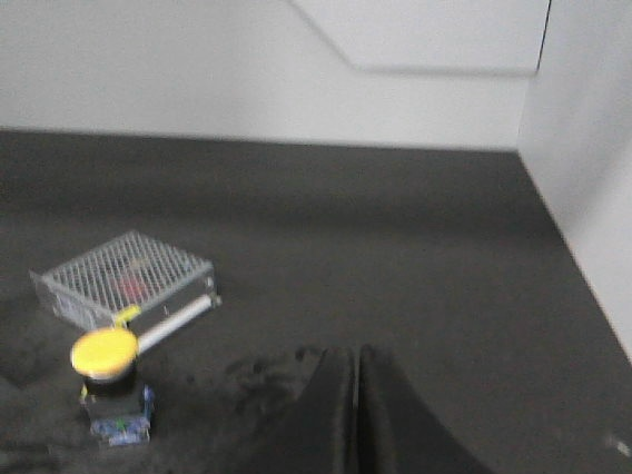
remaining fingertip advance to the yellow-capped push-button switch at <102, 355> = 8 in
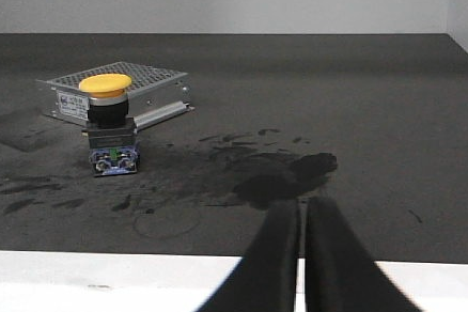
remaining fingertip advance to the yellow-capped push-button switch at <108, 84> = 11 in
